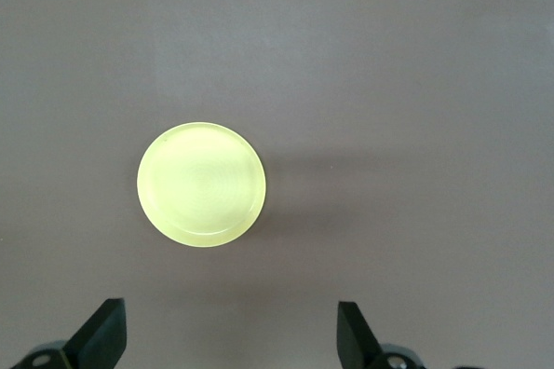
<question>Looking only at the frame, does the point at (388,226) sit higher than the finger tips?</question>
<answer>yes</answer>
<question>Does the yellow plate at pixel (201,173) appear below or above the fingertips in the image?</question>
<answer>above</answer>
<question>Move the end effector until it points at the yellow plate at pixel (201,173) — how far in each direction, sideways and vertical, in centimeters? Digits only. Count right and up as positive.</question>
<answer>-6.9, +2.2</answer>
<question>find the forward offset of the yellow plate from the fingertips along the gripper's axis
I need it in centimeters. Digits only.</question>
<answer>37.3</answer>
